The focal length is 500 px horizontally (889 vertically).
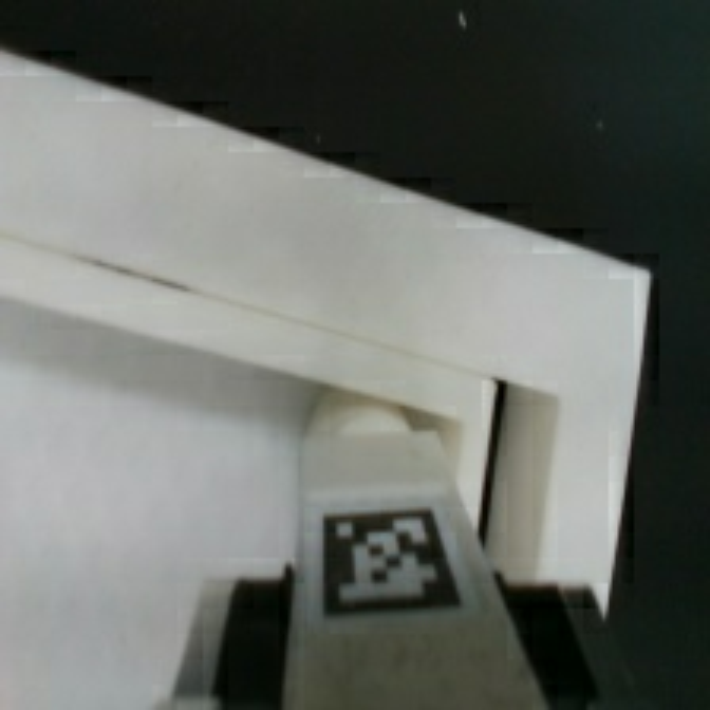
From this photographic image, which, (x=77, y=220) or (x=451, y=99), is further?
(x=451, y=99)

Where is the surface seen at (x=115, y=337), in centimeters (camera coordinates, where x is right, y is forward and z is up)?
(-6.4, 13.2, 0.2)

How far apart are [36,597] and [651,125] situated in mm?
187

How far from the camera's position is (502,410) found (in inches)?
5.58

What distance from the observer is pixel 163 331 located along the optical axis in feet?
0.351

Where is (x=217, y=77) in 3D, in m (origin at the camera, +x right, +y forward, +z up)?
(-0.037, 0.130, 0.040)

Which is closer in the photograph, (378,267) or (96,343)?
(378,267)

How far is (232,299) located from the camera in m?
0.108

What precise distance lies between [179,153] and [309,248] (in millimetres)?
29

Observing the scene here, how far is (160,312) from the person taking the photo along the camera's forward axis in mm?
106

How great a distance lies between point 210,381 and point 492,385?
74mm

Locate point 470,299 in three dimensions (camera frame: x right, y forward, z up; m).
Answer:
(0.025, 0.113, 0.006)

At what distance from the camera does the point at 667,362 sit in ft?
0.499

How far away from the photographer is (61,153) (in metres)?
0.101

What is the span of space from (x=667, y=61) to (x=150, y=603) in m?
0.169

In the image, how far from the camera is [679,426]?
155 mm

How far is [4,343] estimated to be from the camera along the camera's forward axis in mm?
129

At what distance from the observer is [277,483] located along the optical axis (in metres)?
0.140

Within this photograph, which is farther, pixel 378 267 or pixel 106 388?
pixel 106 388

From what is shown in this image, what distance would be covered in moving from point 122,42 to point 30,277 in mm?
43

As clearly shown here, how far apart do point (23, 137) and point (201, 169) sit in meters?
0.034
